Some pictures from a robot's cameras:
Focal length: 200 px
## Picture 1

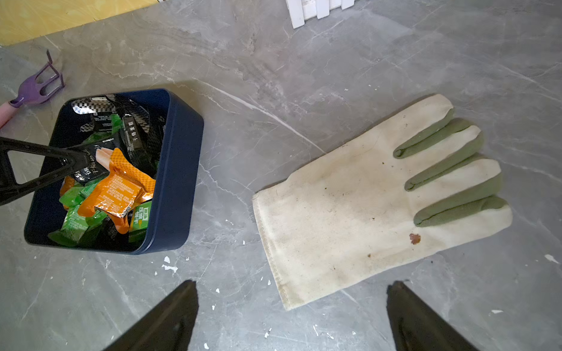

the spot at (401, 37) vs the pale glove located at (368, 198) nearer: the pale glove located at (368, 198)
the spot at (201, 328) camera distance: 23.9 cm
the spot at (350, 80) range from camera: 26.5 cm
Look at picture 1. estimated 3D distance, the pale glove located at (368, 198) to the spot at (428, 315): 15.8 cm
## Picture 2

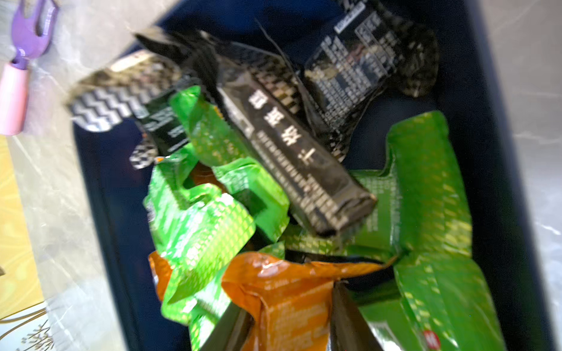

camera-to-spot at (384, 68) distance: 8.7 cm
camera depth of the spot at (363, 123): 10.7 cm
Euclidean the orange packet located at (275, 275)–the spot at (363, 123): 8.3 cm
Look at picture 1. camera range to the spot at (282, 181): 25.6 cm
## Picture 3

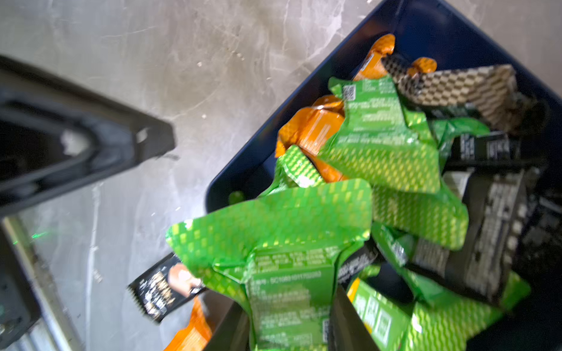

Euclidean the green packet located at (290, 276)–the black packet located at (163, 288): 18.0 cm
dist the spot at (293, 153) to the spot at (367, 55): 9.3 cm
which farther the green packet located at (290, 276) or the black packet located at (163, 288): the black packet
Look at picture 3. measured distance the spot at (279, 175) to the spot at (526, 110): 14.0 cm
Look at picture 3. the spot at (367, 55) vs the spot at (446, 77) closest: the spot at (446, 77)
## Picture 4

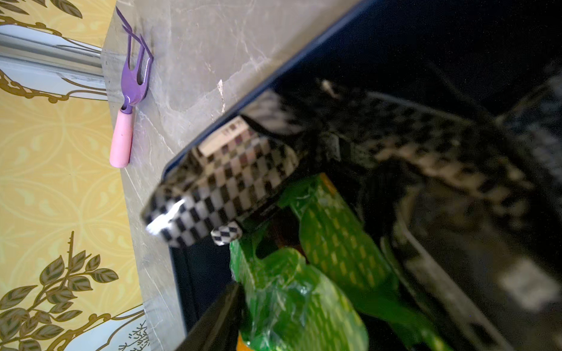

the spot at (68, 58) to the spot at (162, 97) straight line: 35.9 cm
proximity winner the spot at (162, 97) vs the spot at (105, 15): the spot at (162, 97)
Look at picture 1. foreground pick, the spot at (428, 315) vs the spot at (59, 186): the spot at (428, 315)
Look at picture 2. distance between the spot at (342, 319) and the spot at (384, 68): 9.5 cm
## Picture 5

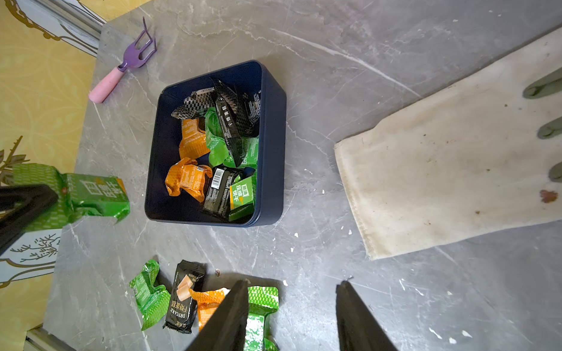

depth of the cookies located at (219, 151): 29.2 cm
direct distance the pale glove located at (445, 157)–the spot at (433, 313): 13.8 cm
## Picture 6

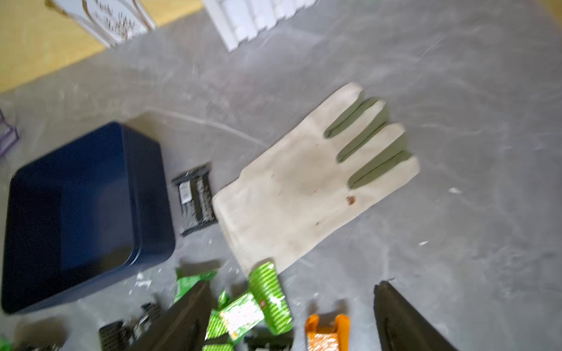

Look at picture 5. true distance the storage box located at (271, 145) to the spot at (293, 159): 3.8 cm
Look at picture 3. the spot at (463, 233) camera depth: 10.5 cm
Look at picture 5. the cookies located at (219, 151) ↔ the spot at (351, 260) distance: 21.6 cm
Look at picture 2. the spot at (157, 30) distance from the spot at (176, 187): 7.1 cm
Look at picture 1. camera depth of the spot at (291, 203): 23.8 cm
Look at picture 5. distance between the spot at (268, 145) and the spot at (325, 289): 16.7 cm
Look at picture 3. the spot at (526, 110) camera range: 10.2 cm
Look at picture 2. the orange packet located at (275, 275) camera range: 7.3 cm
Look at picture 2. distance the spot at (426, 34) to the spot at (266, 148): 8.4 cm
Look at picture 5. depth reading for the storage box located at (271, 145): 24.7 cm
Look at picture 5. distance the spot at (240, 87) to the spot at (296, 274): 24.7 cm
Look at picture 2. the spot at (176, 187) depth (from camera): 11.8 cm
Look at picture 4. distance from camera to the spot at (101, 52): 41.7 cm
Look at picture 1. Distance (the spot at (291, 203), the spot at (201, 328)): 17.3 cm
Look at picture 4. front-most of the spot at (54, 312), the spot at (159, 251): the spot at (159, 251)
